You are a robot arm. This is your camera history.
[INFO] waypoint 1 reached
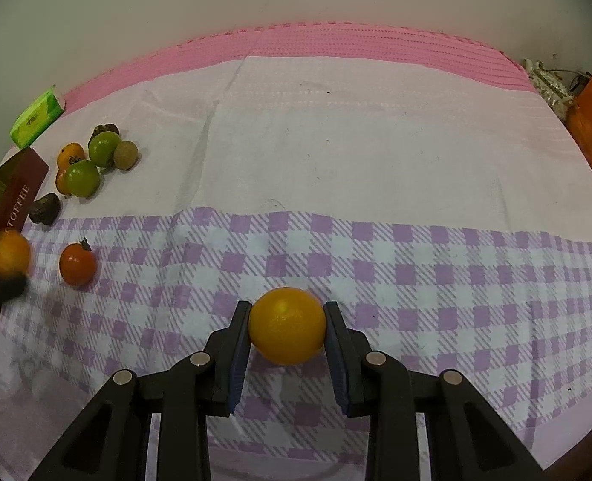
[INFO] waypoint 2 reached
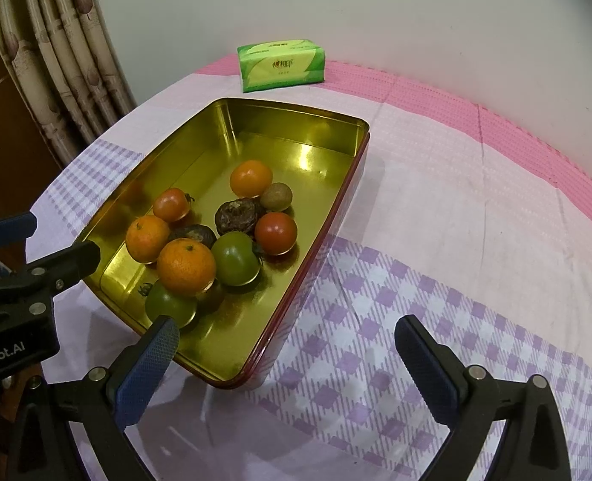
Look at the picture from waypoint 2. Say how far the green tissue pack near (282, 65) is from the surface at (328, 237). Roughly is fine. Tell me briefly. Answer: ~31 cm
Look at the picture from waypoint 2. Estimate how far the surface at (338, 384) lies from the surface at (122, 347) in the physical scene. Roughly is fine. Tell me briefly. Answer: Around 16 cm.
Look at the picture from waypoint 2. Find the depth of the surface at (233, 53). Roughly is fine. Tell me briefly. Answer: The camera is 52 cm from the surface at (233, 53).
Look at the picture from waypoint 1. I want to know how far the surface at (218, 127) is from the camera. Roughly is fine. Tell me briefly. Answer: It's 20 cm away.
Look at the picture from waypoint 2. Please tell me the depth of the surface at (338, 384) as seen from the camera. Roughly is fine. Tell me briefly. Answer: Looks like 14 cm.
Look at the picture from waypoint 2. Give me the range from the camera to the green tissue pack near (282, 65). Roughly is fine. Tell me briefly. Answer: Around 33 cm.
